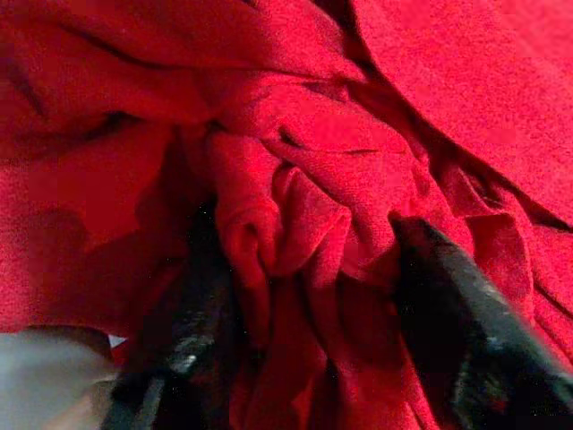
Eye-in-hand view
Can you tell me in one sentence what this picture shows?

A close-up of bunched-up red fabric with two dark gripper fingers reaching into it and something pale in the lower left corner.

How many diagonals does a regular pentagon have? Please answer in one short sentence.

A regular pentagon has five diagonals.

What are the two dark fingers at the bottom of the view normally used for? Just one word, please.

Gripping

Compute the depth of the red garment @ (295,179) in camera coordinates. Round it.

Close to 8 centimetres.

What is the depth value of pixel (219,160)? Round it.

Its depth is about 7 centimetres.

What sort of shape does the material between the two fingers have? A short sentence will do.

It is an irregular, crumpled bunch of folds.

